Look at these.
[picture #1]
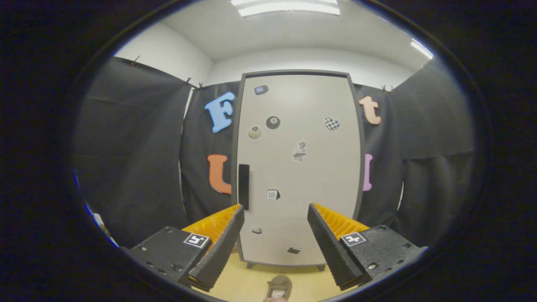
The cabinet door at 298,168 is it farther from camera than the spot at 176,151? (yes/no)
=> no
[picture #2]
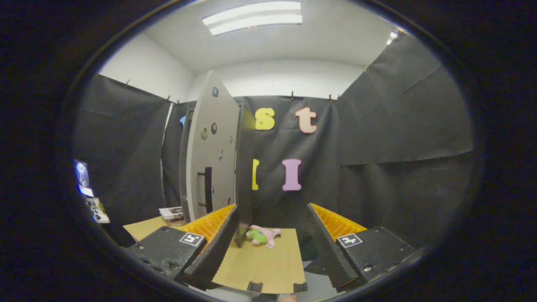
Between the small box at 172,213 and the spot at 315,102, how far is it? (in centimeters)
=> about 182.1cm
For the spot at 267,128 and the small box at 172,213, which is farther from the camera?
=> the spot at 267,128
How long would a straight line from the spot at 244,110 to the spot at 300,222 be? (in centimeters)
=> about 118.2cm
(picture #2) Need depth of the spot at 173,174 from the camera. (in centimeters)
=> about 121.6cm
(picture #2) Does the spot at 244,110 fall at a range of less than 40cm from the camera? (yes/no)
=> no
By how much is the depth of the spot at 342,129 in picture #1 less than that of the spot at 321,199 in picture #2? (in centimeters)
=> 82.2cm
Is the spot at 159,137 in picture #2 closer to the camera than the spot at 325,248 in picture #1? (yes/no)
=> no
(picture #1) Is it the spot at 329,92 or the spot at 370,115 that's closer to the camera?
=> the spot at 329,92
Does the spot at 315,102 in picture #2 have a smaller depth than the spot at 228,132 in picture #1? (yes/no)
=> no
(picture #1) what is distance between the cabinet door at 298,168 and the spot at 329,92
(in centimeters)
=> about 28.5cm
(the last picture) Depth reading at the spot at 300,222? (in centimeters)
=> about 115.3cm
